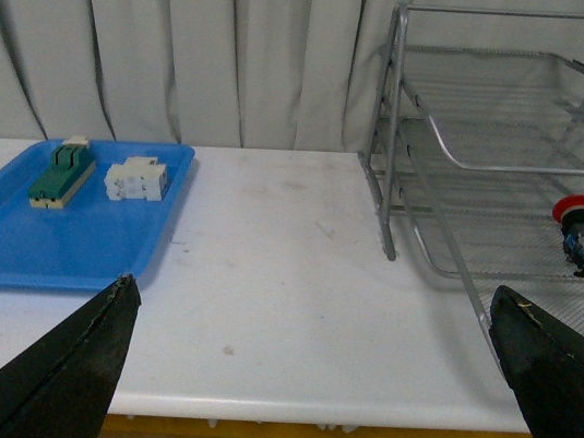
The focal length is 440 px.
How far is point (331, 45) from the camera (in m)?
0.64
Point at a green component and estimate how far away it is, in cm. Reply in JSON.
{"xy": [70, 161], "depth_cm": 60.8}
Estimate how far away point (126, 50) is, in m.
0.66
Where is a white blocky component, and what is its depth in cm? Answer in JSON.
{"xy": [141, 177], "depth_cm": 57.6}
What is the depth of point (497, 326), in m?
0.10
